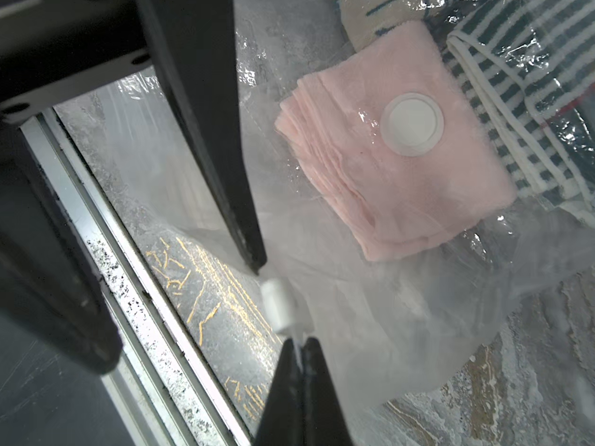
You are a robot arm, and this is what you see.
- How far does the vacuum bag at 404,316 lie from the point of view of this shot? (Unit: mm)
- The camera is 292 millimeters from the vacuum bag at 404,316.
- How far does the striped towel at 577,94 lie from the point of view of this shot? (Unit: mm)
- The camera is 303 millimeters from the striped towel at 577,94.
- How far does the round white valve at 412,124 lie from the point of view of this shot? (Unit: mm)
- The camera is 287 millimeters from the round white valve at 412,124.
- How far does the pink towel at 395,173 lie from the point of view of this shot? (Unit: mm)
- The camera is 291 millimeters from the pink towel at 395,173.
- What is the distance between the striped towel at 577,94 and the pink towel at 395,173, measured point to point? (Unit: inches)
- 7.5 inches or so.
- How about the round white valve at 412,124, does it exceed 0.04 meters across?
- yes
